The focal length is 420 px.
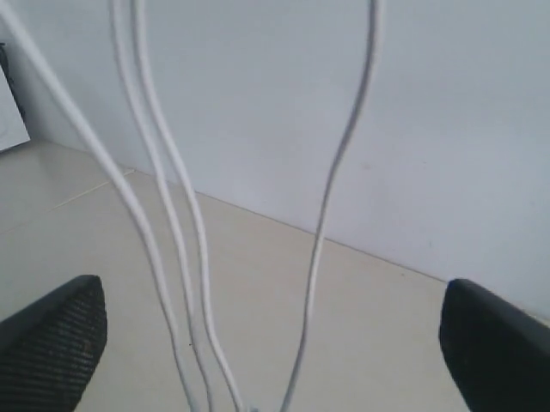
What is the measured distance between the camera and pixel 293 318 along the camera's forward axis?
470 mm

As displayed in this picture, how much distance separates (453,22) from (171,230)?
47.1cm

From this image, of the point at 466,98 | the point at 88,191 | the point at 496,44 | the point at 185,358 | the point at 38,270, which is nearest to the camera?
the point at 496,44

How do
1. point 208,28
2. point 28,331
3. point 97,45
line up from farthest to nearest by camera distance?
point 97,45, point 208,28, point 28,331

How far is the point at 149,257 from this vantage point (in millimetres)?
599

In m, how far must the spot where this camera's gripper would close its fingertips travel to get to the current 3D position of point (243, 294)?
0.405

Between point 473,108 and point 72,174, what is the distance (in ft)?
2.556

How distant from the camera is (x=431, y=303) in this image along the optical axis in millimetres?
468

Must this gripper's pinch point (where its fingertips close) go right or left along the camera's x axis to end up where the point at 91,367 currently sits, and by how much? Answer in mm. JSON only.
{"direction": "left", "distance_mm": 47}

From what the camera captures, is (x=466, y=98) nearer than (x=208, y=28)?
Yes

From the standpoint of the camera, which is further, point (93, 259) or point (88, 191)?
point (88, 191)

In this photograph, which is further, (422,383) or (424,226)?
(424,226)

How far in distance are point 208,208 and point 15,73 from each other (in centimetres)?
68.8

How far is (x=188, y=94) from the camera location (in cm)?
64.1

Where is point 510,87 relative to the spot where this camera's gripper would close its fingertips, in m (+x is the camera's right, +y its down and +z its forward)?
(0.198, -0.118, 0.237)

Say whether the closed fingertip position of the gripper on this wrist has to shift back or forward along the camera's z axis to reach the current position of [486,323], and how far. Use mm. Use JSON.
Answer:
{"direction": "back", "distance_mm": 22}

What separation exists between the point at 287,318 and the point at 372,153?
207mm

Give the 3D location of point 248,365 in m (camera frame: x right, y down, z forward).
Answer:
(-0.025, 0.174, 0.423)

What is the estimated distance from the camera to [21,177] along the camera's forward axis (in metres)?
0.899

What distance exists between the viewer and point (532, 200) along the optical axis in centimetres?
38.6

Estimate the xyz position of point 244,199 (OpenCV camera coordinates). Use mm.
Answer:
(-46, 15, 669)

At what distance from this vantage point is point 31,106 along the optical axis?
1.066 meters

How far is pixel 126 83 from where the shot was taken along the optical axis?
73.5cm

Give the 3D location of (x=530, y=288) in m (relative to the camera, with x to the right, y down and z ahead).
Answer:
(0.256, 0.099, 0.426)

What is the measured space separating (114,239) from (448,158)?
48.4 cm

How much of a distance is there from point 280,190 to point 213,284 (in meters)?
0.162

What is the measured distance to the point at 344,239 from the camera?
0.565 m
